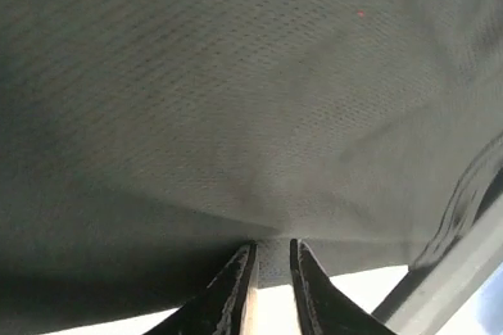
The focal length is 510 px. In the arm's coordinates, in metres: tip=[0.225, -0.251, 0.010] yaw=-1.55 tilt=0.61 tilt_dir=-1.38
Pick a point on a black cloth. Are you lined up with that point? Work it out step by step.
Black cloth: at (123, 80)
Spot straight below the gripper: (258, 240)
Offset right in the image: about -0.029 m
Offset up in the image: about 0.067 m
Image right, in the arm's axes = (cos(yaw), sin(yaw)) = (cos(-1.55), sin(-1.55)) = (0.021, -1.000)
Image up, in the arm's axes = (-sin(yaw), cos(yaw)) = (1.000, 0.021)
Move = offset right * image right + offset up * image up = -0.029 * (0.021, -1.000) + 0.067 * (1.000, 0.021) = (0.066, 0.030) m
Goal = tip + move = (0.225, -0.251) + (0.066, 0.030) = (0.291, -0.221) m
Distance to move = sqrt(0.066^2 + 0.030^2) = 0.072 m
Lined up (within 0.02 m)? 0.072 >= 0.02, so no
